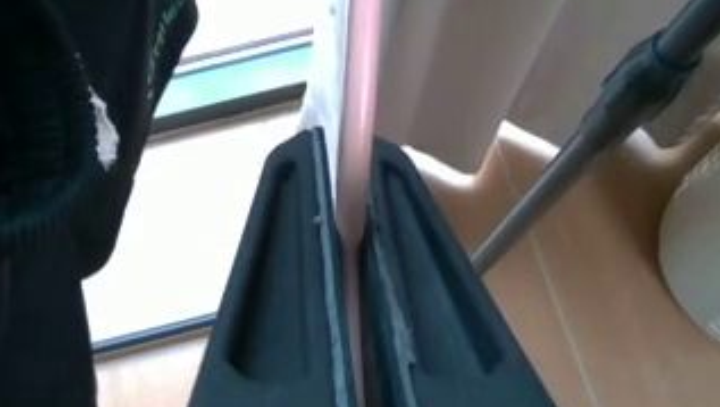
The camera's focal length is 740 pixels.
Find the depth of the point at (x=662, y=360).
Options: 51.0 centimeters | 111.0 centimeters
111.0 centimeters

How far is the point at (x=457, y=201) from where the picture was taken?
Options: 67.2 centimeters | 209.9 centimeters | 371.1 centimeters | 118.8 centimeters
118.8 centimeters

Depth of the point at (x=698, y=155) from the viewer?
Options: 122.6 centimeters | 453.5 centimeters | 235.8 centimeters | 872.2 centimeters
122.6 centimeters

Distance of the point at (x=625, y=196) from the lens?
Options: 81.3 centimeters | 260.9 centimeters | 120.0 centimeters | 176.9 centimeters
120.0 centimeters

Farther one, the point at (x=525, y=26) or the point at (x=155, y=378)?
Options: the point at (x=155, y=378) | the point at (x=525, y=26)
the point at (x=155, y=378)

